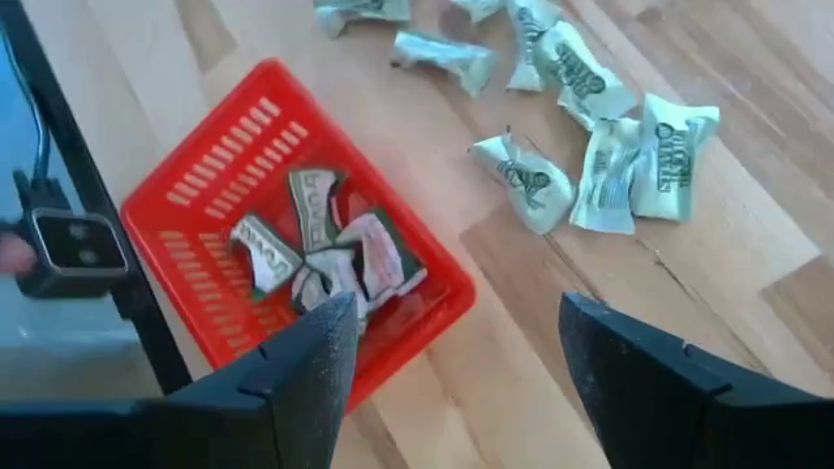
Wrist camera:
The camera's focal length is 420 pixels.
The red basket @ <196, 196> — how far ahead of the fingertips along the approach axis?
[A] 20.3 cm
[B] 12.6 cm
B
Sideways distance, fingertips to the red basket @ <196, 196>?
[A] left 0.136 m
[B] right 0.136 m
A
